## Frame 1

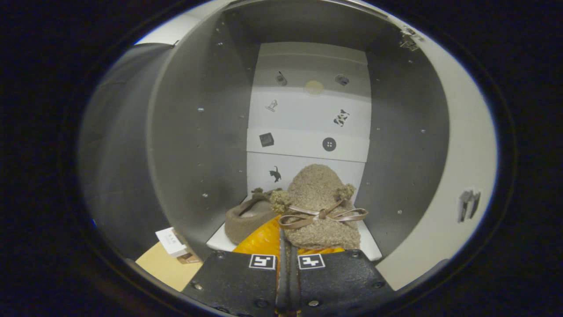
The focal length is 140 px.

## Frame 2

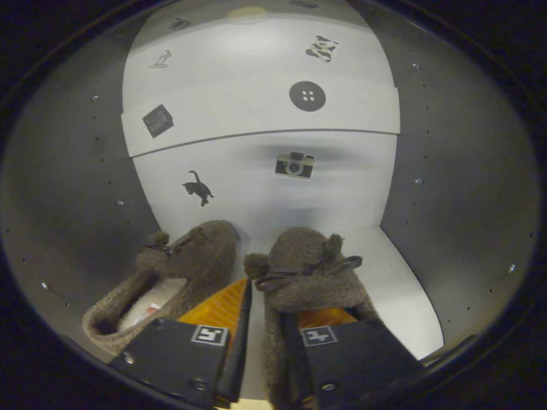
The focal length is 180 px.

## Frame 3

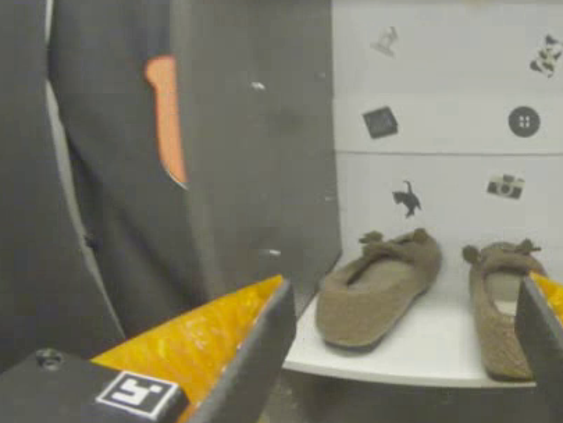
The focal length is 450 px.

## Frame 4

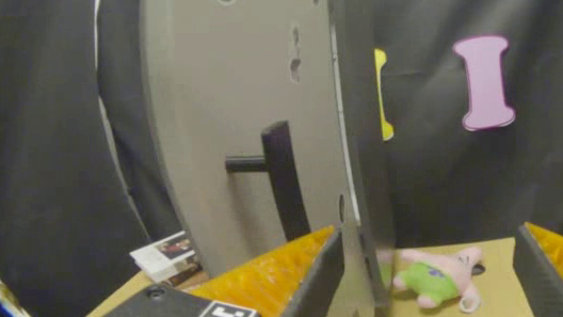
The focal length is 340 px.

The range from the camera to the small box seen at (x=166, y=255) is 36.0 in.
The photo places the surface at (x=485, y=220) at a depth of 37.6 in.
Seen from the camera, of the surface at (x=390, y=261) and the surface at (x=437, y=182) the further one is the surface at (x=437, y=182).
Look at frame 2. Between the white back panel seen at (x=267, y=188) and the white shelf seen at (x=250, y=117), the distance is 3.7 in.
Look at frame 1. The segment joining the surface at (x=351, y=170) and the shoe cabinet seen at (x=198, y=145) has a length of 14.7 in.
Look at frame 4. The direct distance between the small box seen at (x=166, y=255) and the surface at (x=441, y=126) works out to 36.4 in.
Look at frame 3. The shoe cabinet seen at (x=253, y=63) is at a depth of 13.6 in.
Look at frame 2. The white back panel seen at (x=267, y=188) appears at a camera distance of 8.3 in.
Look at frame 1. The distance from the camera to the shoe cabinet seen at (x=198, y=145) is 7.5 in.
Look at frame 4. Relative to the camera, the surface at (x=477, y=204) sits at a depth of 37.2 in.
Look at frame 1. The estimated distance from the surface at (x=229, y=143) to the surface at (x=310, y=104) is 9.3 in.
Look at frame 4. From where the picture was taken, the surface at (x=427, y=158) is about 38.0 in away.
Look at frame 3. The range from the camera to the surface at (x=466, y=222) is 20.3 in.
